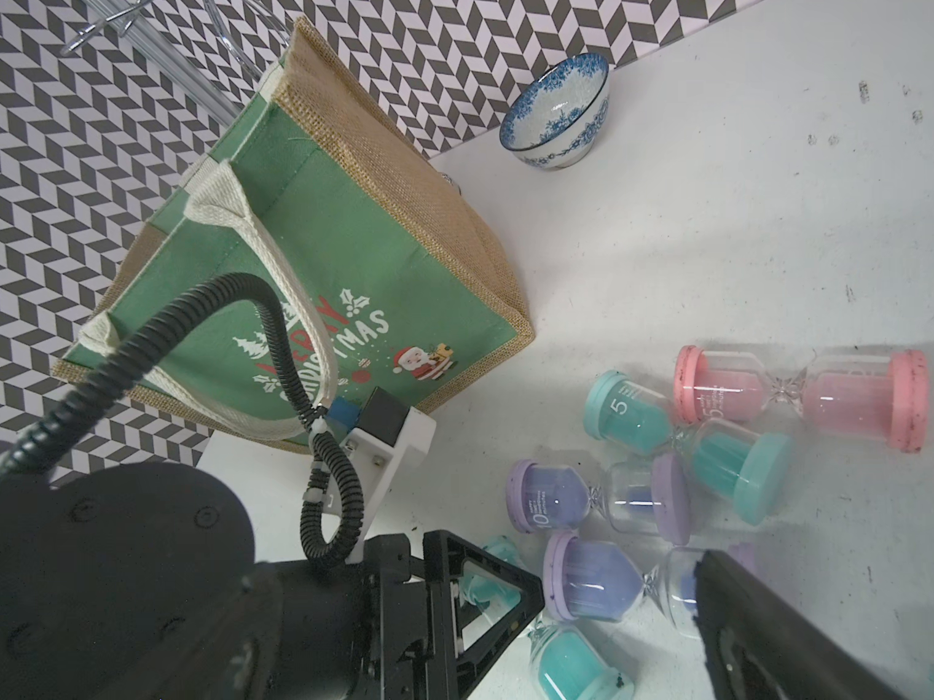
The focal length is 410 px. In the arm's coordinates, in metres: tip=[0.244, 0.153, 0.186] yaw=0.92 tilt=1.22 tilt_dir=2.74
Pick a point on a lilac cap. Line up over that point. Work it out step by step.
Lilac cap: pixel (674, 519)
Spot straight below the gripper: (656, 649)
Error right in the picture ≈ 0.029 m
Error up in the picture ≈ 0.048 m
Picture right, in the arm's axes = (cos(yaw), sin(yaw)) = (cos(0.92), sin(0.92)) = (0.606, 0.796)
Picture up, in the arm's axes = (-sin(yaw), cos(yaw)) = (-0.796, 0.606)
Move = error right * picture right + error up * picture up = 0.029 * (0.606, 0.796) + 0.048 * (-0.796, 0.606) = (-0.021, 0.052) m
Target = tip + move = (0.244, 0.153) + (-0.021, 0.052) = (0.223, 0.205) m
Distance to move = sqrt((-0.021)^2 + 0.052^2) = 0.056 m
Already lined up (within 0.02 m)? 0.056 >= 0.02, so no
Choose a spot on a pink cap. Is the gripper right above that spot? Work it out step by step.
Pink cap: pixel (907, 363)
Spot straight below the gripper: (656, 649)
Error right in the picture ≈ 0.142 m
Error up in the picture ≈ 0.091 m
Picture right, in the arm's axes = (cos(yaw), sin(yaw)) = (cos(0.92), sin(0.92)) = (0.606, 0.796)
Picture up, in the arm's axes = (-sin(yaw), cos(yaw)) = (-0.796, 0.606)
Move = error right * picture right + error up * picture up = 0.142 * (0.606, 0.796) + 0.091 * (-0.796, 0.606) = (0.014, 0.168) m
Target = tip + move = (0.244, 0.153) + (0.014, 0.168) = (0.258, 0.321) m
Distance to move = sqrt(0.014^2 + 0.168^2) = 0.169 m
Lined up (within 0.02 m)? 0.169 >= 0.02, so no
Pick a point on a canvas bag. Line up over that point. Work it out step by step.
Canvas bag: pixel (314, 202)
Spot straight below the gripper: (656, 649)
Error right in the picture ≈ -0.094 m
Error up in the picture ≈ 0.195 m
Picture right, in the arm's axes = (cos(yaw), sin(yaw)) = (cos(0.92), sin(0.92)) = (0.606, 0.796)
Picture up, in the arm's axes = (-sin(yaw), cos(yaw)) = (-0.796, 0.606)
Move = error right * picture right + error up * picture up = -0.094 * (0.606, 0.796) + 0.195 * (-0.796, 0.606) = (-0.212, 0.043) m
Target = tip + move = (0.244, 0.153) + (-0.212, 0.043) = (0.032, 0.196) m
Distance to move = sqrt((-0.212)^2 + 0.043^2) = 0.216 m
Already lined up (within 0.02 m)? 0.216 >= 0.02, so no
